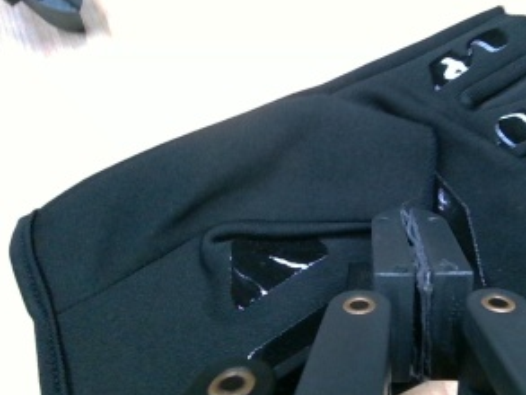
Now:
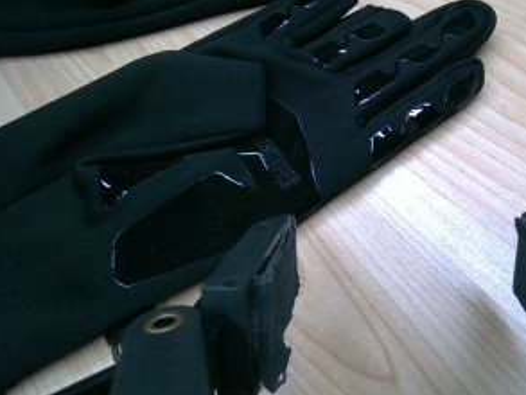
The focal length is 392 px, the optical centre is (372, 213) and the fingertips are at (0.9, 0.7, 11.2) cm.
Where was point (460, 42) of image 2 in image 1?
out of view
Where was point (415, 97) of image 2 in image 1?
out of view
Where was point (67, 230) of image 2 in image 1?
[193, 323]
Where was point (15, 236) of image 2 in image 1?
[136, 316]
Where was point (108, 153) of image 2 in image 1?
[242, 227]
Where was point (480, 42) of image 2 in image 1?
out of view
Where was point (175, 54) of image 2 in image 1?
[326, 102]
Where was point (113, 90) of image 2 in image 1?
[253, 146]
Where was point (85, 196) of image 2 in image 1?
[212, 281]
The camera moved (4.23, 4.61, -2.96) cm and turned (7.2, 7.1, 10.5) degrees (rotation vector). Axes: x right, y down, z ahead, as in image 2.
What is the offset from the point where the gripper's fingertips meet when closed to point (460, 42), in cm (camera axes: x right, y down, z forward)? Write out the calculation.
Same point in image 1: out of view, so can't triangulate
Depth by eye ≈ 15.6 cm
Right of the camera = (x - centre x) * depth / focal length = (460 - 372) * 15.6 / 392 = 3.5 cm
Down from the camera = (y - centre y) * depth / focal length = (42 - 213) * 15.6 / 392 = -6.8 cm
From the fingertips = (right, down, depth) - fingertips = (3.5, -6.8, 15.6) - (0.9, 0.7, 11.2) = (2.6, -7.5, 4.4) cm
Between the fingers? no
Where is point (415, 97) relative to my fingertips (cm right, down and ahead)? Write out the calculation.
Same point in image 1: out of view, so can't triangulate
Depth by eye ≈ 14.5 cm
Right of the camera = (x - centre x) * depth / focal length = (415 - 372) * 14.5 / 392 = 1.6 cm
Down from the camera = (y - centre y) * depth / focal length = (97 - 213) * 14.5 / 392 = -4.3 cm
From the fingertips = (right, down, depth) - fingertips = (1.6, -4.3, 14.5) - (0.9, 0.7, 11.2) = (0.7, -5.0, 3.3) cm
Between the fingers? no
